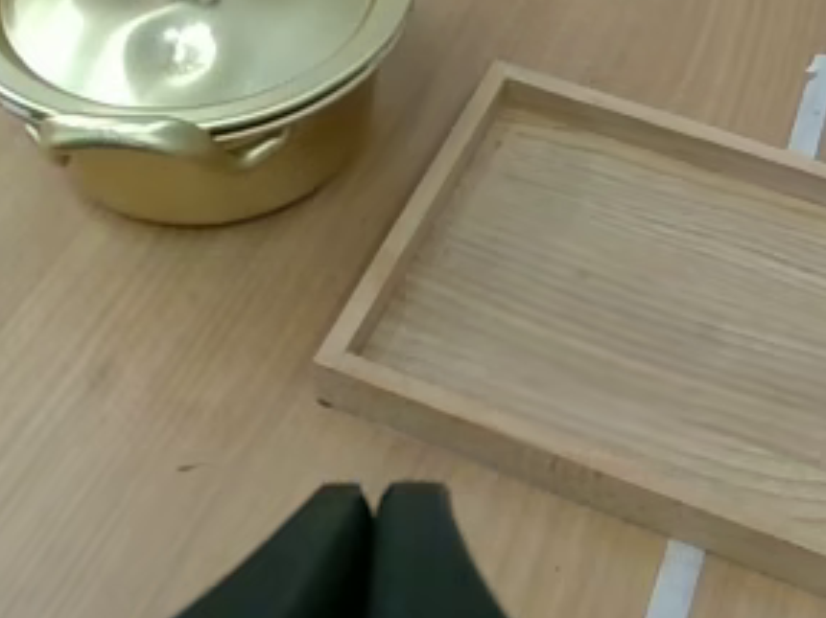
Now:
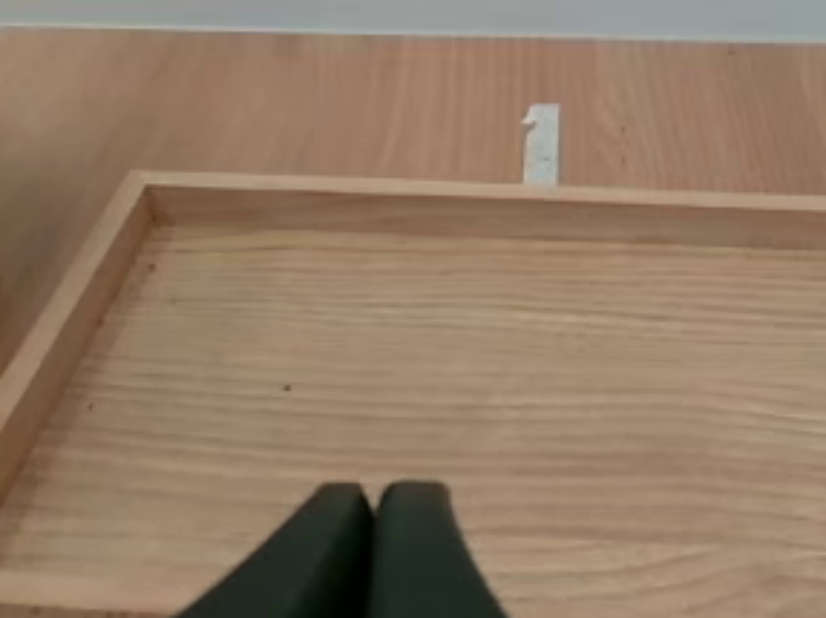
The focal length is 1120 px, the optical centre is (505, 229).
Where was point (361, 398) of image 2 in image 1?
[632, 296]
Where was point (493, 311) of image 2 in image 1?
[742, 251]
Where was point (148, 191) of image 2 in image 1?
[506, 82]
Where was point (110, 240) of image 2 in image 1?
[476, 122]
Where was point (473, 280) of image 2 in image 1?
[733, 219]
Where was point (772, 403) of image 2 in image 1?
out of view
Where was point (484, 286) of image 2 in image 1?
[741, 226]
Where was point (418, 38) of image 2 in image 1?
out of view
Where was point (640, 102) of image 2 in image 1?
out of view
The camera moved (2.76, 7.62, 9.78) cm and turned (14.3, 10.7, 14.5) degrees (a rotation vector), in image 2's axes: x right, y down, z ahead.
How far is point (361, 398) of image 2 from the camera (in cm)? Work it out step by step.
Match in image 1: (632, 296)
Lens distortion: small
With the camera's turn undone = (632, 296) rotated by (-14.3, -10.7, -14.5) degrees = (474, 574)
Parallax in y = 574 − 398 = 176 px
Pixels from centre = 574 − 229 = 345 px
Depth = (focal length × move down − pixels from centre × move ahead) / parallax = (1120 × 7.62 − 345 × 9.78) / 176 = (8534.4 − 3374.1) / 176 = 5160.3 / 176 = 29.3 cm
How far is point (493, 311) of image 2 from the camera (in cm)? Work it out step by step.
Match in image 1: (742, 251)
Lens distortion: small
With the camera's turn undone = (742, 251) rotated by (-14.3, -10.7, -14.5) degrees = (568, 497)
Parallax in y = 497 − 311 = 186 px
Pixels from centre = 497 − 229 = 268 px
Depth = (focal length × move down − pixels from centre × move ahead) / parallax = (1120 × 7.62 − 268 × 9.78) / 186 = (8534.4 − 2621.04) / 186 = 5913.36 / 186 = 31.8 cm
